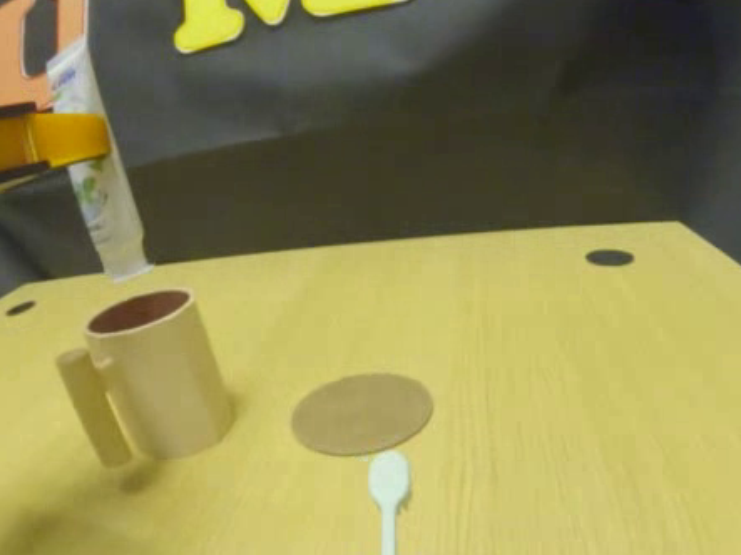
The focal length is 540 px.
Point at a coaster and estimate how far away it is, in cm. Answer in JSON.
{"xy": [362, 412], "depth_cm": 32.3}
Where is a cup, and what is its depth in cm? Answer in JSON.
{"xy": [146, 383], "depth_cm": 27.3}
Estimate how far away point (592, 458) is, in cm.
24.9
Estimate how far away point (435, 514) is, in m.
0.232
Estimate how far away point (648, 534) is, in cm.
19.4
